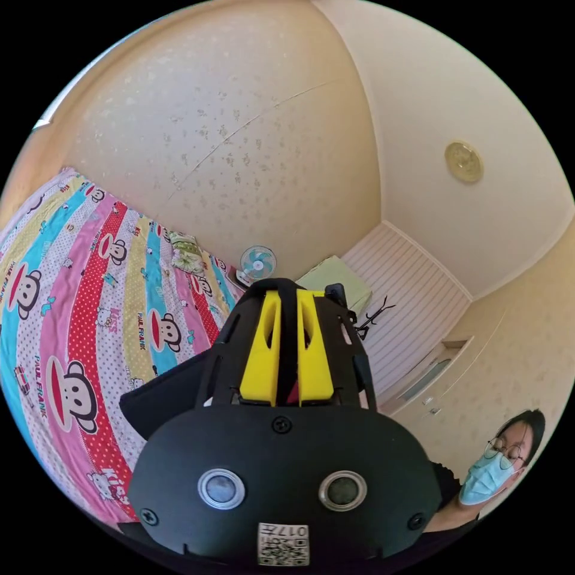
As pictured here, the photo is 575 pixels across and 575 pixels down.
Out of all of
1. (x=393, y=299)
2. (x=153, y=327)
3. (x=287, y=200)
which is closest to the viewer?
(x=153, y=327)

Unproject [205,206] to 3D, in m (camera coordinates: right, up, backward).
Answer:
(-0.747, 0.755, -1.256)

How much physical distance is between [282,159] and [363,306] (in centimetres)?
208.4

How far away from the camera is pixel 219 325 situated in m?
0.96

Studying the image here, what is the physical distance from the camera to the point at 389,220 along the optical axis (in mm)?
2539

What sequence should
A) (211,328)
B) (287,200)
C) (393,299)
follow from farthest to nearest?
(393,299), (287,200), (211,328)

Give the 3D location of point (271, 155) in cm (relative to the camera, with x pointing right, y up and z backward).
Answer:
(-17.5, 121.8, -120.5)

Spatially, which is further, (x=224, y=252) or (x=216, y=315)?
(x=224, y=252)

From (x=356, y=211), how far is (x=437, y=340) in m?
2.30

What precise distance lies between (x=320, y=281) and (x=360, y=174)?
5.406ft

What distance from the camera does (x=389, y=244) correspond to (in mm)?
2556

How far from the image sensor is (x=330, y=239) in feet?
8.02

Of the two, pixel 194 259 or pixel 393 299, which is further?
pixel 393 299

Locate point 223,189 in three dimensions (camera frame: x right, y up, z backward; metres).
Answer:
(-0.585, 0.893, -1.238)

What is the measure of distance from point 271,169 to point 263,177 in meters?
0.10

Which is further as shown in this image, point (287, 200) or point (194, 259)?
point (287, 200)

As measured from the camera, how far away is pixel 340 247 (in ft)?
8.88

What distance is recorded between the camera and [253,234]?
174.9 centimetres

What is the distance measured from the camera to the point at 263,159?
120.1 centimetres

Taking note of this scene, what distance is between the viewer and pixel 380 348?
225.2 centimetres

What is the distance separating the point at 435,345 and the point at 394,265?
4.639 ft

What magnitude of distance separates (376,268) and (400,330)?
1.07 metres

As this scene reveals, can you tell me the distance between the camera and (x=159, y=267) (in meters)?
0.83
